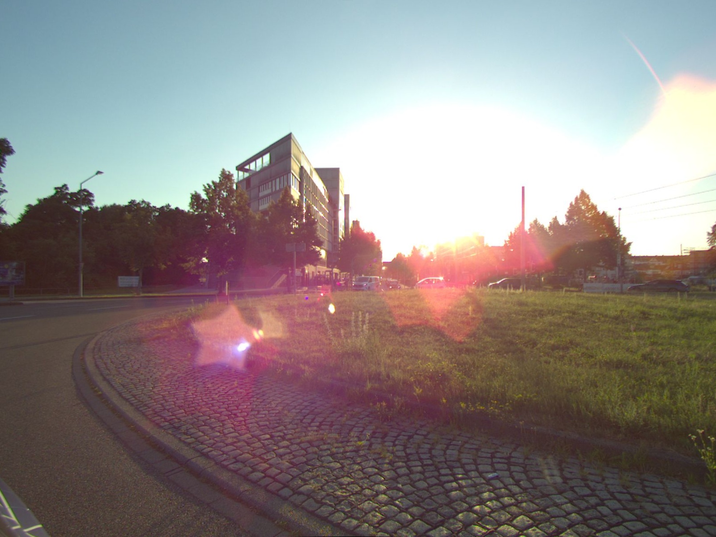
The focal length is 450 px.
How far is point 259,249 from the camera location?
5034 cm

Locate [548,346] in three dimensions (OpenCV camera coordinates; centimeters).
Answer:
(310, 123, 732)

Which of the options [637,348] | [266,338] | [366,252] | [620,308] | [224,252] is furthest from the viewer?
[366,252]

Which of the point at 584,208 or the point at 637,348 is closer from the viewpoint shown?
the point at 637,348

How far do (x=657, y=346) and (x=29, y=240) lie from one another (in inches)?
2738

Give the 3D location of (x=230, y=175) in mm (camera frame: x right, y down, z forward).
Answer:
(-14472, -10262, 50375)

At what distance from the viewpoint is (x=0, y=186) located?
57.1 metres

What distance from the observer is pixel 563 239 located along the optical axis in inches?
2723

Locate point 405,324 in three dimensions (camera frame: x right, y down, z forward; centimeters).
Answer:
(108, 124, 1024)

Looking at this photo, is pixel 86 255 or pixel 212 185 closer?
pixel 212 185

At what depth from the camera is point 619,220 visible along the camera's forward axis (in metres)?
57.6

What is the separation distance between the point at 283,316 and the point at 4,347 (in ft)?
21.6

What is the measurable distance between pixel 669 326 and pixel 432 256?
7102 centimetres

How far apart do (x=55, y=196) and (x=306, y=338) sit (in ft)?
246

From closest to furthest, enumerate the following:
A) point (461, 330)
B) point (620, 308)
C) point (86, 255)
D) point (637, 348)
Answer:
point (637, 348)
point (461, 330)
point (620, 308)
point (86, 255)

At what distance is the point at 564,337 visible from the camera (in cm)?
818

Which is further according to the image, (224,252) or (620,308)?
(224,252)

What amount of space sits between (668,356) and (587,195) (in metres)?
71.2

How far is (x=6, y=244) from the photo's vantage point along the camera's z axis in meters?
44.9

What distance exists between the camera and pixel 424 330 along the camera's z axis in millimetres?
9391

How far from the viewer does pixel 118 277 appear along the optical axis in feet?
253

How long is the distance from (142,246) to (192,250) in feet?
17.1

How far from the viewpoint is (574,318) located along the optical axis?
1130 cm
